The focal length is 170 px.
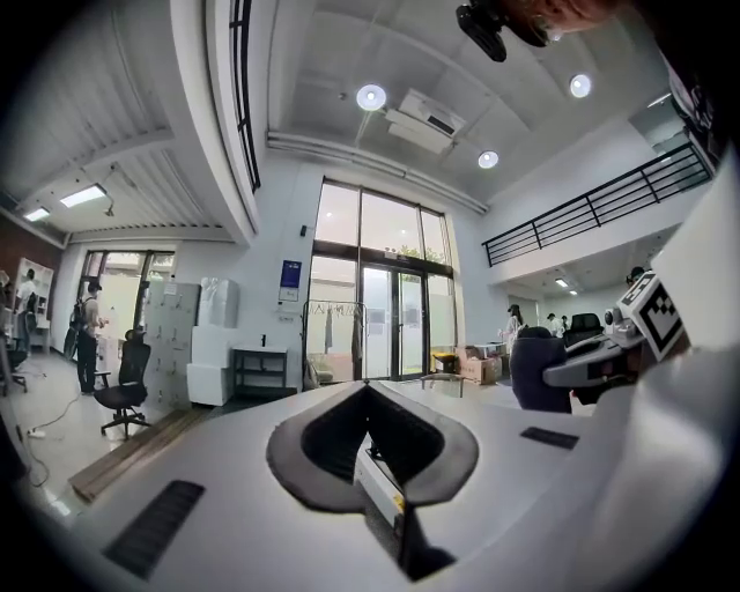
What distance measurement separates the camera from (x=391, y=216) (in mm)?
3709

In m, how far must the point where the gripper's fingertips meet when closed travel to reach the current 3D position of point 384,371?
3.27

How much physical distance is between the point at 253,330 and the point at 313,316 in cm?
91.8

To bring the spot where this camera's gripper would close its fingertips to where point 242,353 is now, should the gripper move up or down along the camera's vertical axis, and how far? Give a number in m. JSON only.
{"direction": "down", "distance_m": 0.646}

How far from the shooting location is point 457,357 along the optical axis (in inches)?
128.73

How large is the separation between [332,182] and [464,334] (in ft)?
14.49

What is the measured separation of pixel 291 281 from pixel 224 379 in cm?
163.3

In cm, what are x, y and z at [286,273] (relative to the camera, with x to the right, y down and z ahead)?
(-120.2, -37.4, 253.6)

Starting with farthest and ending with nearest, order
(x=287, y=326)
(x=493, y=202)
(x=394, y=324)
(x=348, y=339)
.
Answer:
(x=493, y=202)
(x=394, y=324)
(x=348, y=339)
(x=287, y=326)

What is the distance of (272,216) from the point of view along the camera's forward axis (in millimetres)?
2594

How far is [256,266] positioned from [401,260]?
8.828ft

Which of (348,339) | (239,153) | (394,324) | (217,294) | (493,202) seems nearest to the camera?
(239,153)

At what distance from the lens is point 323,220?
3.10 m

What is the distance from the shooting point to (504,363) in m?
3.05

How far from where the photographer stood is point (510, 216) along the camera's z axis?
3613 mm

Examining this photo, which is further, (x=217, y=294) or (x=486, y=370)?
(x=486, y=370)

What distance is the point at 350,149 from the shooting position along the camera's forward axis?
284.5 centimetres

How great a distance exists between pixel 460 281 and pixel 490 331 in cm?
158.9

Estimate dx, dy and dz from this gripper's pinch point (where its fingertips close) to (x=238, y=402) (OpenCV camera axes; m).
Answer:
(-1.600, 1.279, 1.623)

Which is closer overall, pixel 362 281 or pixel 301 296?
pixel 301 296

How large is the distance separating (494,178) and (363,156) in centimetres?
387.7

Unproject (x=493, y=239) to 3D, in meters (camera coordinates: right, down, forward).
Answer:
(3.536, -1.600, 4.070)

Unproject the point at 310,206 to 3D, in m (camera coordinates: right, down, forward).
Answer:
(-0.985, -1.663, 2.893)

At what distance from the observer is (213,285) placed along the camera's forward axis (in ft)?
6.05

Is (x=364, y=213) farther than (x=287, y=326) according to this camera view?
Yes

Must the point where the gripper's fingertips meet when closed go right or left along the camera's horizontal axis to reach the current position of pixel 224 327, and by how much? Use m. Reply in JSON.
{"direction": "left", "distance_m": 1.753}

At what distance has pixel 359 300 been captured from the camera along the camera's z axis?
310.4 cm
